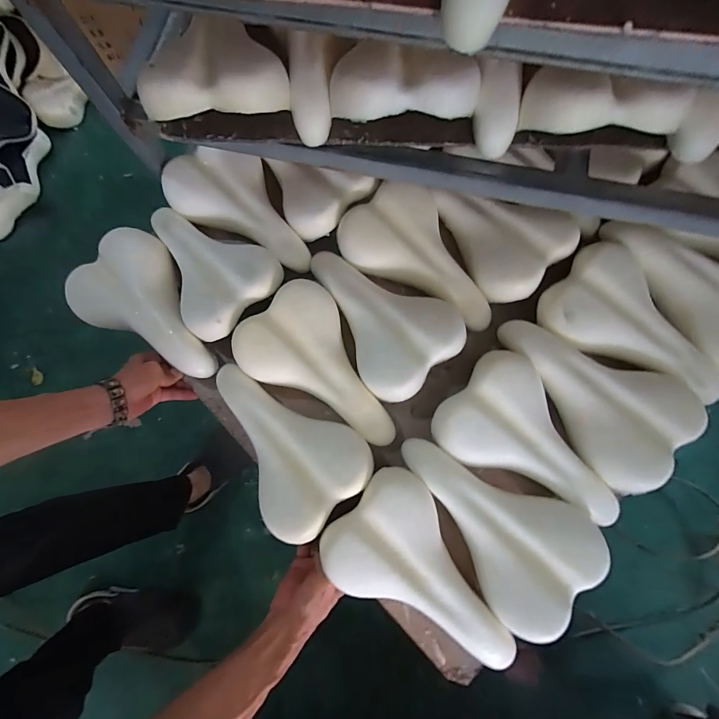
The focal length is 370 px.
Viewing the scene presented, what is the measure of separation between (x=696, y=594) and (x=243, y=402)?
119.8cm

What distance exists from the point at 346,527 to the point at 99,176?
57.35 inches

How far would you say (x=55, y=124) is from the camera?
1255mm

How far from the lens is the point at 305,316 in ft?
1.649

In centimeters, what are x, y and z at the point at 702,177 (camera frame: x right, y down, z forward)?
(51.2, -27.3, 56.1)

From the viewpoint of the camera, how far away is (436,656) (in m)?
0.497

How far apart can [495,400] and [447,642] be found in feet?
1.064

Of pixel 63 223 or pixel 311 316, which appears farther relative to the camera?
pixel 63 223

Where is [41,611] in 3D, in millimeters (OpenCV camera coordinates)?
(-779, 615, 902)

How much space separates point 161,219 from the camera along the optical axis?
1.862 ft

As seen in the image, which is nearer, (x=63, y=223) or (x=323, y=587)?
(x=323, y=587)

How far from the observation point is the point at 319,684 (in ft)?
2.871

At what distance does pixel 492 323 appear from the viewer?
559mm

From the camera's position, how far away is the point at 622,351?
51.1 centimetres

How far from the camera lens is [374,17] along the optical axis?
0.281m

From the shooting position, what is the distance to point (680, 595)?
954 millimetres

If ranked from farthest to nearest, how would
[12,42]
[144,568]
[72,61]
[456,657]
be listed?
[12,42], [144,568], [456,657], [72,61]

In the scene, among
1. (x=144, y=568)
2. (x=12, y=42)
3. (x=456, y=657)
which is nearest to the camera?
(x=456, y=657)

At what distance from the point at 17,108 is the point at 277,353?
1.488 metres

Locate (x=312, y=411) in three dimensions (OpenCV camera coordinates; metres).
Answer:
(-0.072, 0.076, 0.554)

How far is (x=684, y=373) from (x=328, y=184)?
55.4 cm

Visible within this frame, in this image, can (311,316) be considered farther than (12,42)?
No

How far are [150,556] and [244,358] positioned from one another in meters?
0.753
